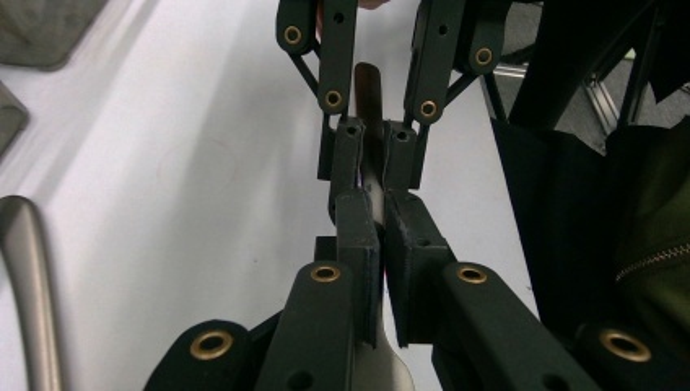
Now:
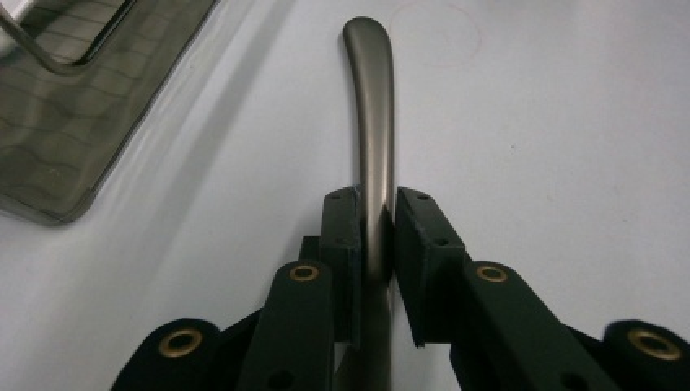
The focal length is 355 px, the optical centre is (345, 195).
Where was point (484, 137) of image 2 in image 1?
[234, 257]
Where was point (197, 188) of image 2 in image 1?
out of view
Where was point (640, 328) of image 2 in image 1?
on the gripper
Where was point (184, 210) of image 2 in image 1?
out of view
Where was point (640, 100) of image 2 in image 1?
hidden
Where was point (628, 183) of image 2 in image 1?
hidden
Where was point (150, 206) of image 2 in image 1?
out of view
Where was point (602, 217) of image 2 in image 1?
hidden
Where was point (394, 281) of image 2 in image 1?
on the gripper
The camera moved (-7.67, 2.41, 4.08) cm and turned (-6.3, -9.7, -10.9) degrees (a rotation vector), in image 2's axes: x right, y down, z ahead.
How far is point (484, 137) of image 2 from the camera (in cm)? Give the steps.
Same point in image 1: (234, 257)
Lens distortion: small
Without the rotation = (234, 257) rotated by (6.3, 9.7, 10.9) degrees = (292, 201)
Shift in x = 292 - 484 = -192 px
Pixels from centre = 292 - 345 = -53 px
Depth = (focal length * move right - pixels from centre * move ahead) / shift = (355 * (-7.67) - (-53) * 4.08) / (-192) = (-2722.85 - (-216.24)) / (-192) = -2506.61 / (-192) = 13.1 cm
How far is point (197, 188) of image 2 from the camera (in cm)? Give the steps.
Same point in image 1: out of view, so can't triangulate
Depth by eye: about 11.9 cm
